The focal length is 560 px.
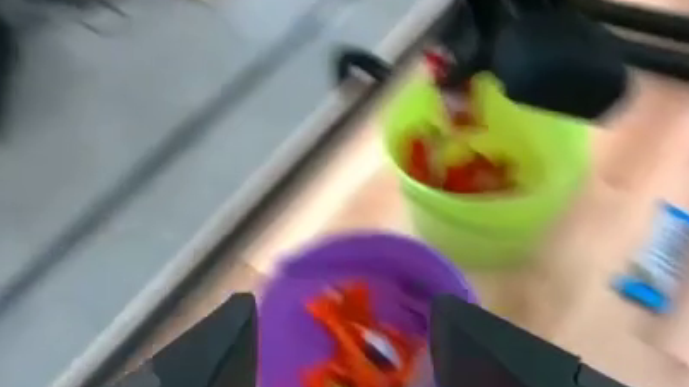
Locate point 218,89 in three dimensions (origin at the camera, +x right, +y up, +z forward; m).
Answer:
(-0.472, 0.385, 2.055)

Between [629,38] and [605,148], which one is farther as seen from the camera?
[629,38]

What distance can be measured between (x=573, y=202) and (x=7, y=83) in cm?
245.7

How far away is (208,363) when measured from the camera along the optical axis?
72 millimetres

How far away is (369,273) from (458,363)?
31.4 centimetres

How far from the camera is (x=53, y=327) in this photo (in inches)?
59.18

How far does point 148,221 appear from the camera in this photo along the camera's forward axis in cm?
169.9

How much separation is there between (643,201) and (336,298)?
0.939 ft

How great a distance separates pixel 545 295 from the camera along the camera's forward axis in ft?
1.494

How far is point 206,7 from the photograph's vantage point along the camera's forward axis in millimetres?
2432

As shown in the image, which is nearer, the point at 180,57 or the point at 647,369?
the point at 647,369

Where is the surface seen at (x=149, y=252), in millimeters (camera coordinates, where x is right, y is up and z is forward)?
(-587, -178, 1621)

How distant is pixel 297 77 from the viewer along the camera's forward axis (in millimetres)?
2014

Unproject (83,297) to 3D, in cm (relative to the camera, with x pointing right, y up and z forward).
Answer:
(-76.8, -30.4, 155.4)

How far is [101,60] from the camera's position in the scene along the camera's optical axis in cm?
231.5

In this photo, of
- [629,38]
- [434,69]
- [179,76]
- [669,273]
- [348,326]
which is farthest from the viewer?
[179,76]

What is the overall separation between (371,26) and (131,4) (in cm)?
121.8

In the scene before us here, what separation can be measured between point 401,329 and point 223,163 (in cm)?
145.5

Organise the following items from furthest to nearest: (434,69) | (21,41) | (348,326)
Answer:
(21,41)
(348,326)
(434,69)

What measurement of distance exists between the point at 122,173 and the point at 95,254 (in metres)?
0.329

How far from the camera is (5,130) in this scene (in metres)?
2.127

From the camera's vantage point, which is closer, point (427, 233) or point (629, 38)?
point (427, 233)

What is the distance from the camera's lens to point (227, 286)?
0.504 meters
